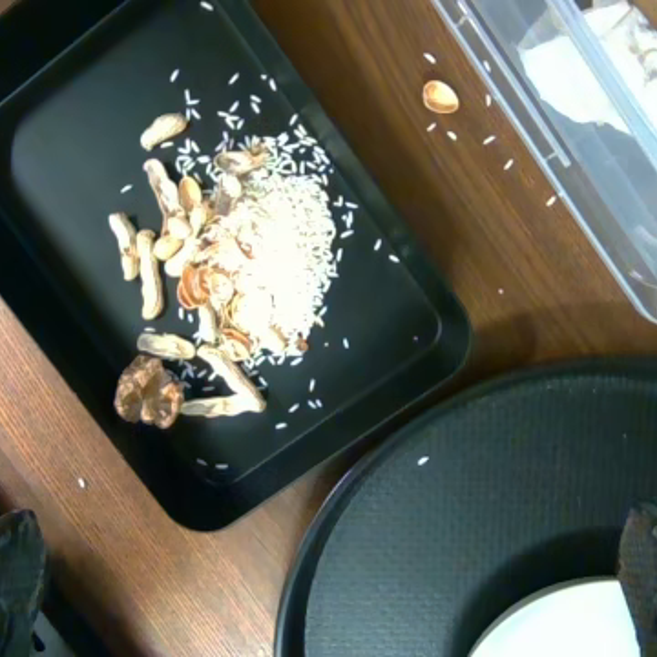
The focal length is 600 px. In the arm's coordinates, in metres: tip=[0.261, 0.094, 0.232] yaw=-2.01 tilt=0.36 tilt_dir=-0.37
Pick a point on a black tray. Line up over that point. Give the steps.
Black tray: pixel (20, 121)
Where the gripper would land: (348, 348)
Gap right in the image ~ -0.183 m
Gap up in the image ~ 0.125 m
Image right, in the arm's axes = (cos(yaw), sin(yaw)) = (cos(-2.01), sin(-2.01)) = (-0.425, -0.905)
Image up, in the arm's axes = (-sin(yaw), cos(yaw)) = (0.905, -0.425)
Move = gap right * image right + gap up * image up = -0.183 * (-0.425, -0.905) + 0.125 * (0.905, -0.425) = (0.191, 0.112) m
New position = tip + move = (0.261, 0.094) + (0.191, 0.112) = (0.452, 0.206) m
Distance to move = sqrt(0.191**2 + 0.112**2) = 0.221 m
Lined up before moving (within 0.02 m)? 0.221 >= 0.02, so no
